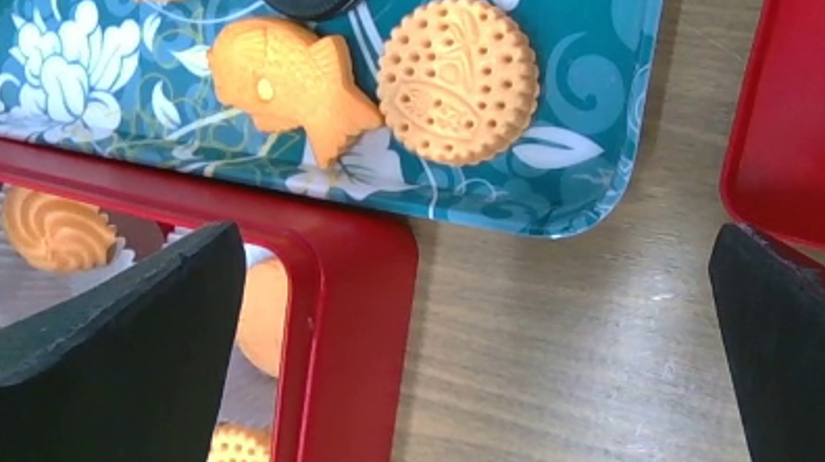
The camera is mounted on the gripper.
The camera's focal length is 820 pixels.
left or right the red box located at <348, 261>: left
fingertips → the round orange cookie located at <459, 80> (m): 0.103
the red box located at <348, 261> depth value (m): 0.221
